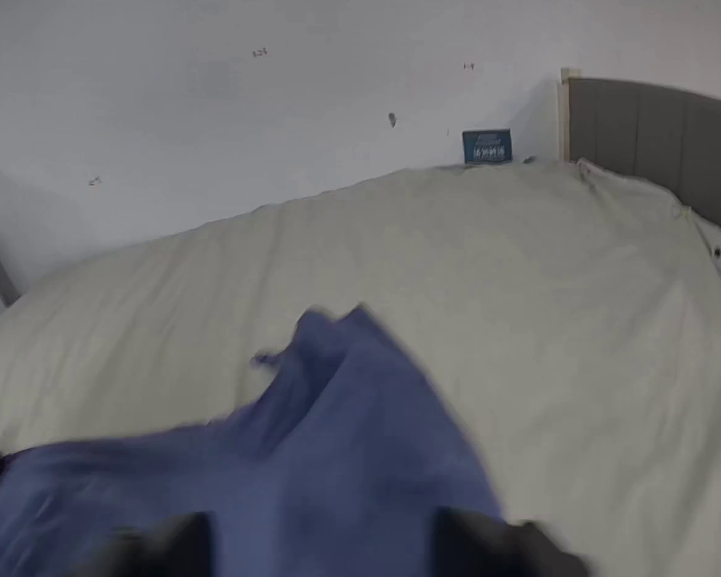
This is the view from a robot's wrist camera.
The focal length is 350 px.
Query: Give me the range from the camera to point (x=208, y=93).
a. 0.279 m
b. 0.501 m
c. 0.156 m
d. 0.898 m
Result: d
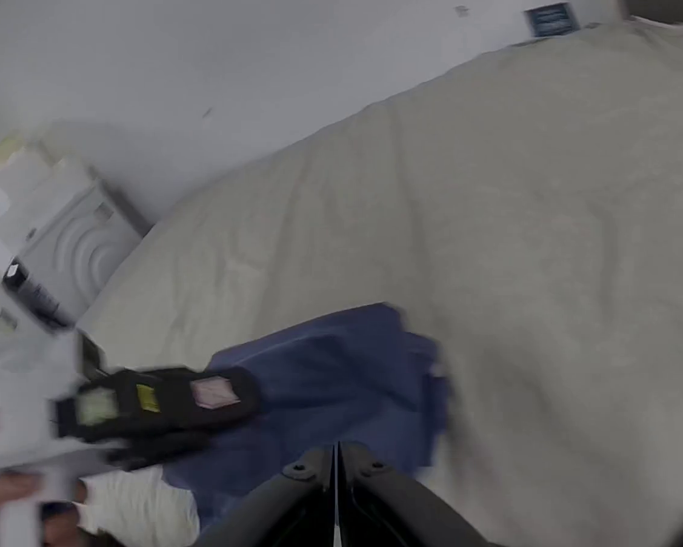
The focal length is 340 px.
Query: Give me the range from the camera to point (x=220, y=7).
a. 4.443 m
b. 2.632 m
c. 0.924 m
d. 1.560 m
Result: c
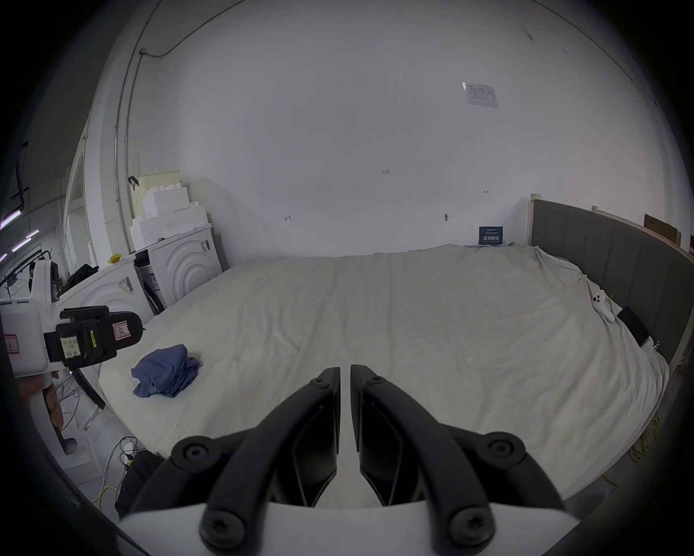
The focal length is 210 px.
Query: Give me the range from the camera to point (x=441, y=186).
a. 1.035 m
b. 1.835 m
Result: a
